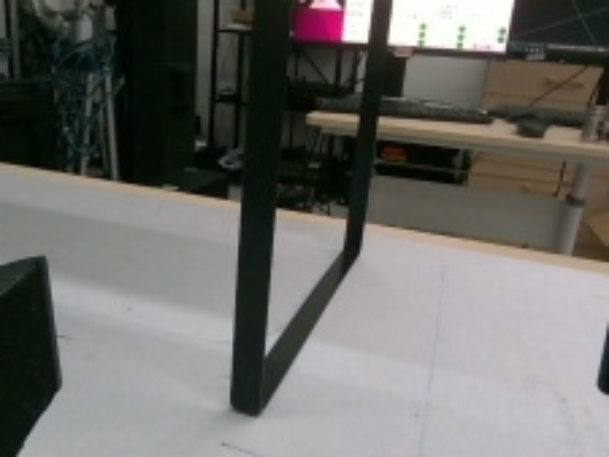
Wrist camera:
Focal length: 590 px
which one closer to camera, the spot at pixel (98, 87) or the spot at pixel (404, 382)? the spot at pixel (404, 382)
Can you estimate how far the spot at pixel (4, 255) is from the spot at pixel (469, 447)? 0.28 m
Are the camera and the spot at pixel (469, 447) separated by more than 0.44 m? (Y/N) N
